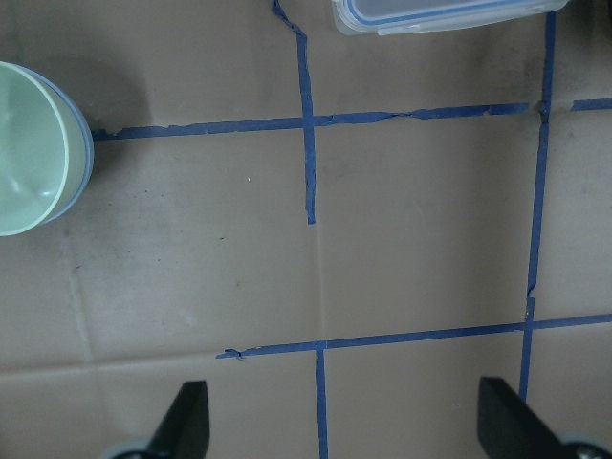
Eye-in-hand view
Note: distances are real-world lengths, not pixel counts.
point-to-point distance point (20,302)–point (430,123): 45.0 cm.
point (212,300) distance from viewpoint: 46.6 cm.
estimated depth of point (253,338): 48.0 cm.
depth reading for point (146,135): 42.0 cm.
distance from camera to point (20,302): 45.1 cm.
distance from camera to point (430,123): 43.5 cm.
